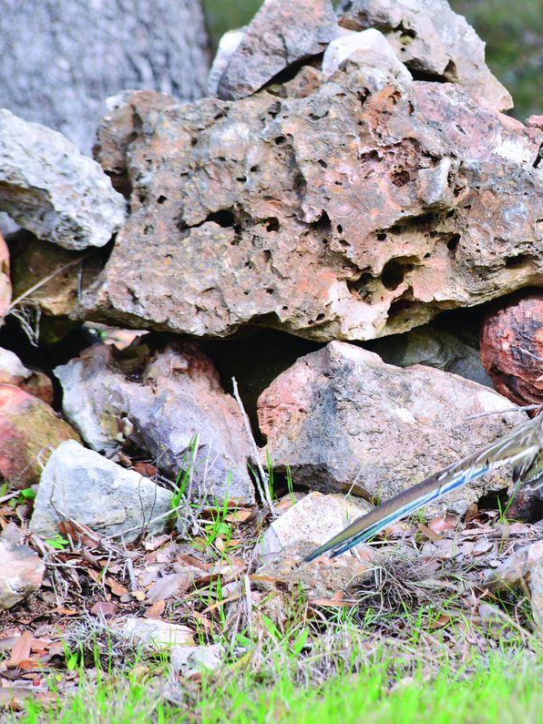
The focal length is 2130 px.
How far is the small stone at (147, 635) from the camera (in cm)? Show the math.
Edges: (112, 629), (194, 640)
Real size: about 35.6 cm
Size in the image = sqrt((194 - 112)^2 + (640 - 629)^2) = 83 px
Distance from the camera = focal length * real size / size in the image = 2130 * 35.6 / 83 = 913.6 cm
